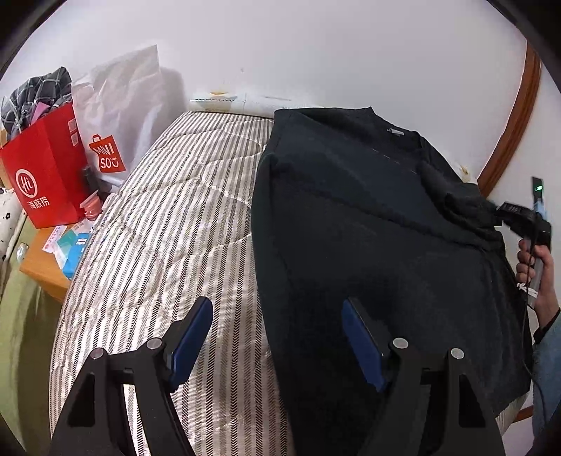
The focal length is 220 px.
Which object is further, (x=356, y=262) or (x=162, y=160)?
(x=162, y=160)

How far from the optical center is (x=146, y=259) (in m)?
0.163

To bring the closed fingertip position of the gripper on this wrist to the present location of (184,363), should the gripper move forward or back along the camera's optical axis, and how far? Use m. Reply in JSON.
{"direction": "back", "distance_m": 0.061}

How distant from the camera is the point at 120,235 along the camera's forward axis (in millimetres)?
170

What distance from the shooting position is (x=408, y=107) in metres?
0.365

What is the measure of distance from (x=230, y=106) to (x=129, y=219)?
0.313m

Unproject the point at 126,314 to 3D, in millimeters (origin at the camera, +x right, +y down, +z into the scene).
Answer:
(-116, 56, 130)

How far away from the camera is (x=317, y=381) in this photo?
4.97 inches

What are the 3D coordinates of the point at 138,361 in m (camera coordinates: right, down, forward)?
(-0.051, 0.044, 0.058)

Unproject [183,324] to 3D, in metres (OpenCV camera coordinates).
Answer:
(-0.042, 0.037, 0.085)

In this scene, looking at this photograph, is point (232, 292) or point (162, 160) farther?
point (162, 160)

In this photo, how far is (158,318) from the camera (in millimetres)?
136

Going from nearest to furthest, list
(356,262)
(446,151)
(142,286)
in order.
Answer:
(142,286), (356,262), (446,151)

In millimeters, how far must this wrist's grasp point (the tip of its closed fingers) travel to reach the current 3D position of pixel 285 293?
35

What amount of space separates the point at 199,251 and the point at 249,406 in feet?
0.428

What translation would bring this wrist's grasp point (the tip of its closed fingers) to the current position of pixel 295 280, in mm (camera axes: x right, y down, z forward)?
(14, -4, 41)

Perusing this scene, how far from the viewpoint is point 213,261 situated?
0.175m

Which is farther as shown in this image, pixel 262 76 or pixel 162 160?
pixel 262 76

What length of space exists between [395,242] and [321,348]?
152 millimetres

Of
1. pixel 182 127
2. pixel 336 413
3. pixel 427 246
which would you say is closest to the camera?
pixel 336 413

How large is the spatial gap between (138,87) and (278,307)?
442mm

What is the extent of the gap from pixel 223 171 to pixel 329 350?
0.228m

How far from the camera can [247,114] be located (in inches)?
15.16

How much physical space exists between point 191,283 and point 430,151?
22.75 inches

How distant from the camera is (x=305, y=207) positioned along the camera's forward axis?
217 millimetres

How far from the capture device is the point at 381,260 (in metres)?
0.200

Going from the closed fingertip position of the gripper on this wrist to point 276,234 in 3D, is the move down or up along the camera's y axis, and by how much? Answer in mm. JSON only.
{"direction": "up", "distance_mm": 41}
